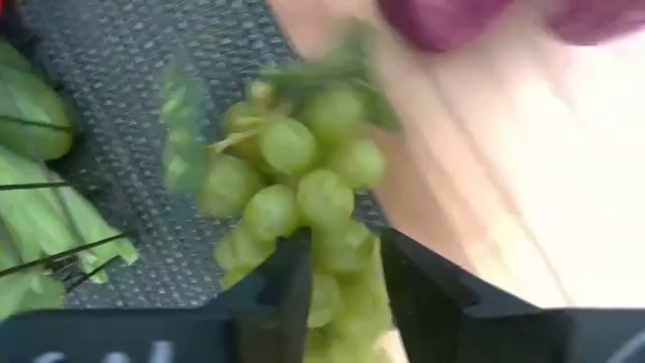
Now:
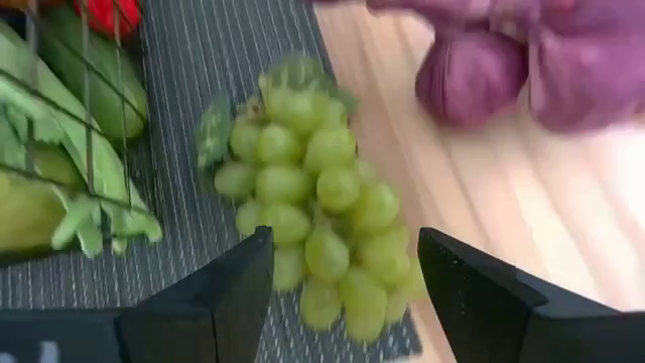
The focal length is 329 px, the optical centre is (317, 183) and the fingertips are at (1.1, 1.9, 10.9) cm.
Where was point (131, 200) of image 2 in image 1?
[86, 234]
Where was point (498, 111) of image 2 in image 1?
[491, 24]
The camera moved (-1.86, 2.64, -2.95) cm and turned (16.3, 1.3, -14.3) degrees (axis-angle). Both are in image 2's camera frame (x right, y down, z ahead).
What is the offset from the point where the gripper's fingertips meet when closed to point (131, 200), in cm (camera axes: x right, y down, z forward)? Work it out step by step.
Same point in image 1: (86, 234)
Lens distortion: small
Without the rotation = (86, 234) rotated by (-16.3, -1.3, 14.3) degrees = (42, 270)
Disparity in x = 42 - 131 = -89 px
Pixels from centre = 42 - 317 = -275 px
Depth = (focal length · move right - pixels from centre · move ahead) / disparity = (329 · (-1.86) - (-275) · (-2.95)) / (-89) = (-611.94 - 811.25) / (-89) = -1423.19 / (-89) = 16.0 cm
Right of the camera = (x - centre x) · depth / focal length = (131 - 317) · 16.0 / 329 = -9.0 cm
Down from the camera = (y - centre y) · depth / focal length = (200 - 183) · 16.0 / 329 = 0.8 cm
Offset = (right, down, depth) - fingertips = (-9.0, 0.8, 16.0) - (1.1, 1.9, 10.9) = (-10.1, -1.1, 5.1) cm
Between the fingers? no
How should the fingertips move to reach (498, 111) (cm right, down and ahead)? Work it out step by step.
Same point in image 1: (491, 24)
Lens distortion: small
Without the rotation = (491, 24) rotated by (-16.3, -1.3, 14.3) degrees = (490, 170)
Disparity in y = 170 - 111 = 59 px
Pixels from centre = 170 - 183 = -13 px
Depth = (focal length · move down - pixels from centre · move ahead) / disparity = (329 · 2.64 - (-13) · (-2.95)) / 59 = (868.56 - 38.35) / 59 = 830.21 / 59 = 14.1 cm
Right of the camera = (x - centre x) · depth / focal length = (498 - 317) · 14.1 / 329 = 7.8 cm
Down from the camera = (y - centre y) · depth / focal length = (111 - 183) · 14.1 / 329 = -3.1 cm
Offset = (right, down, depth) - fingertips = (7.8, -3.1, 14.1) - (1.1, 1.9, 10.9) = (6.7, -5.0, 3.2) cm
Between the fingers? no
